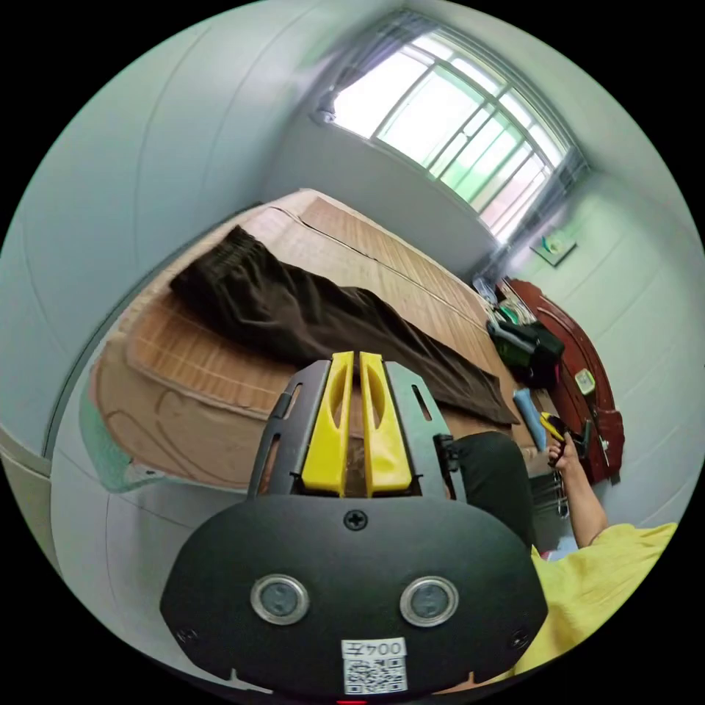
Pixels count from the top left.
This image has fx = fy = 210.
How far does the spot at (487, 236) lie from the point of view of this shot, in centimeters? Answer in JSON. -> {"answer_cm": 228.2}
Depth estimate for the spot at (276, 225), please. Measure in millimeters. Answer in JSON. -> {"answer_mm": 675}
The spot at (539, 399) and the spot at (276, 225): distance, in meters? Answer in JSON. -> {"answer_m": 2.155}
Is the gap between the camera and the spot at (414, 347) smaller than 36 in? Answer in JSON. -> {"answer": true}
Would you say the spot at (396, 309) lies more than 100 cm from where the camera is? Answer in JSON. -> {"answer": false}
